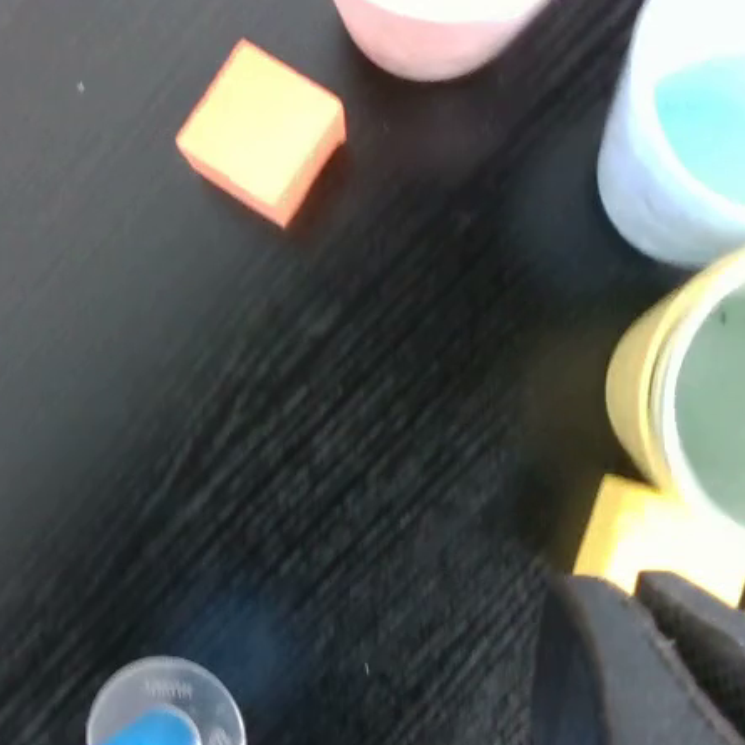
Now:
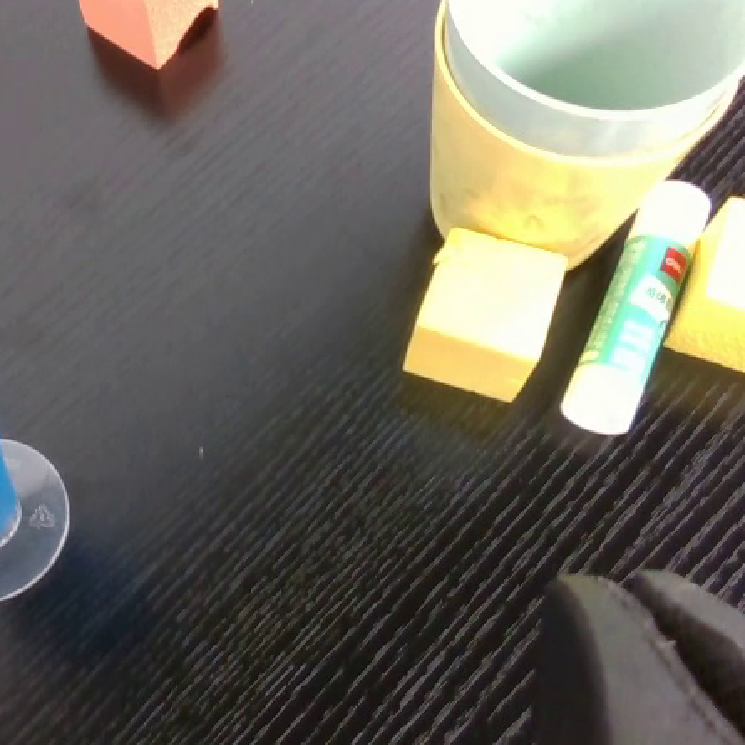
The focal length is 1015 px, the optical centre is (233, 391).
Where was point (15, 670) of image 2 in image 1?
out of view
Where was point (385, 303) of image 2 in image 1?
[548, 477]
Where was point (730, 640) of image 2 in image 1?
on the gripper
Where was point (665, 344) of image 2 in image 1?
out of view
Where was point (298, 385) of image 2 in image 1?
[459, 576]
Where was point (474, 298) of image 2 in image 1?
[657, 544]
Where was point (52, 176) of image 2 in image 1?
[178, 335]
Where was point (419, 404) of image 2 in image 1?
hidden
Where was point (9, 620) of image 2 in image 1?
out of view
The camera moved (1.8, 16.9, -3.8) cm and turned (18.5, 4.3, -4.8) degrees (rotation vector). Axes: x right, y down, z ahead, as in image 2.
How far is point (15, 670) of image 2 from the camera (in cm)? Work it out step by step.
In image 1: out of view, so can't triangulate
Depth by eye ≈ 30.3 cm
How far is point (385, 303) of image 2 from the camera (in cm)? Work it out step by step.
In image 1: (548, 477)
Lens distortion: small
Without the rotation = (548, 477) rotated by (-18.5, -4.3, 4.8) degrees = (466, 849)
Disparity in y = 849 − 303 = 546 px
Pixels from centre = 849 − 391 = 458 px
Depth = (focal length × move down − pixels from centre × move ahead) ÷ disparity = (1015 × 16.9 − 458 × (-3.8)) ÷ 546 = (17153.5 − (-1740.4)) ÷ 546 = 18893.9 ÷ 546 = 34.6 cm
